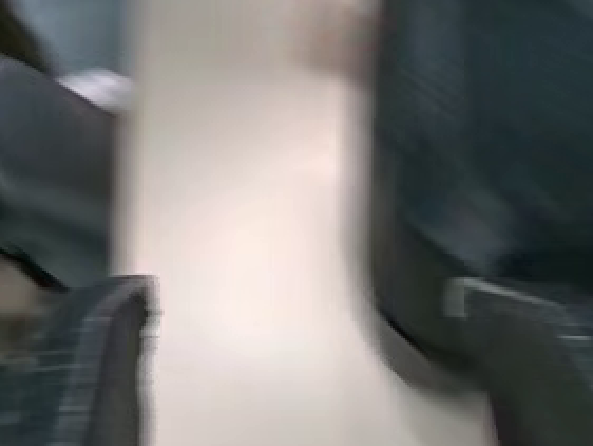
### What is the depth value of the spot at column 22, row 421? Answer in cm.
Approximately 6.7 centimeters.

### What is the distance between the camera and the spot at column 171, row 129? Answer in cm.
The camera is 22.5 centimeters from the spot at column 171, row 129.

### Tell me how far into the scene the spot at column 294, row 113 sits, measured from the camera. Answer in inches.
It's about 8.9 inches away.

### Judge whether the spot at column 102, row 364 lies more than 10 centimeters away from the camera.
Nope.

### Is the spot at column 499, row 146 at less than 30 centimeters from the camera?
Yep.

